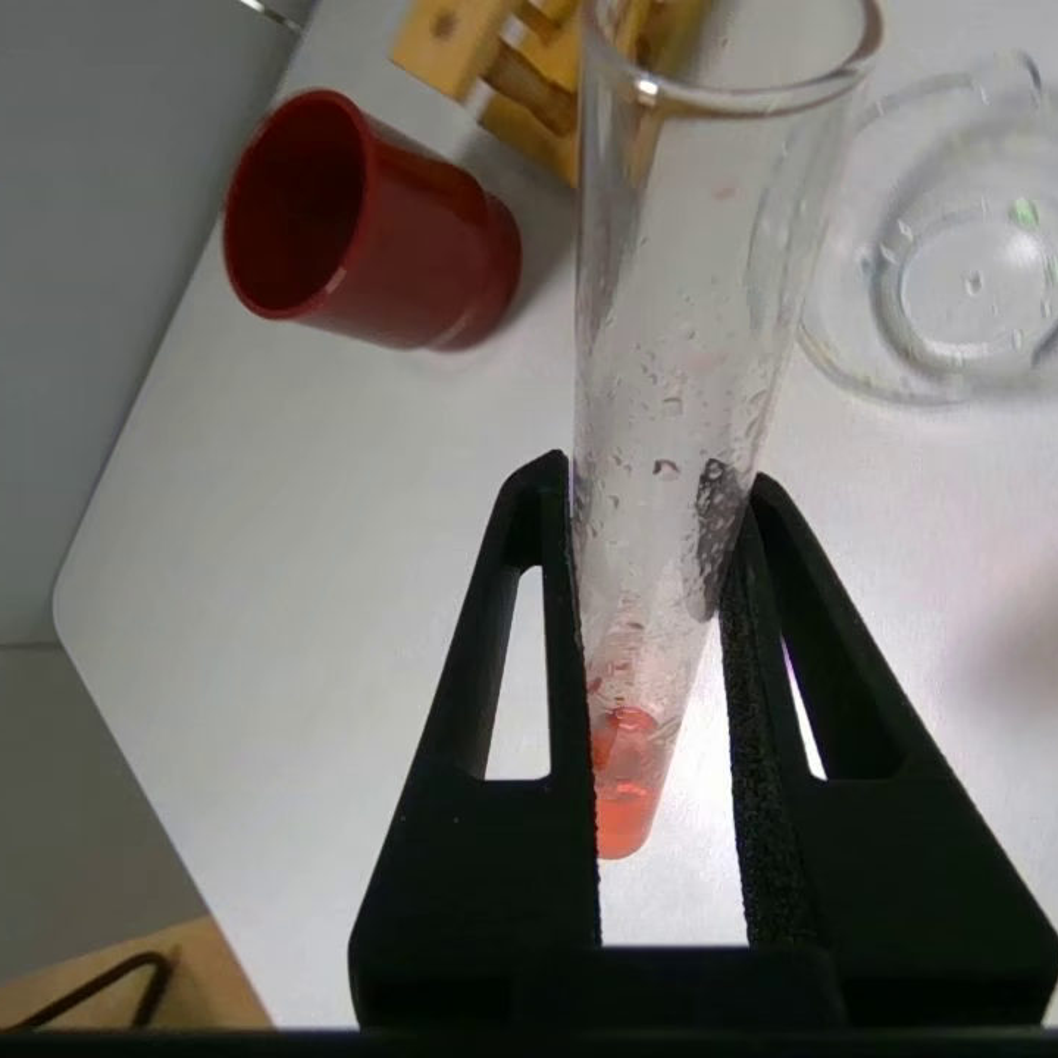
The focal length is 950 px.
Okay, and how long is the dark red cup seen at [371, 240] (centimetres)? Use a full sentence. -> The actual length of the dark red cup seen at [371, 240] is close to 11 centimetres.
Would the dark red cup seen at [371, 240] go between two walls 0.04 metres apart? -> No
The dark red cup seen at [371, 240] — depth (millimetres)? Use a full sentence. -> The distance between the lens and the dark red cup seen at [371, 240] is 316 millimetres.
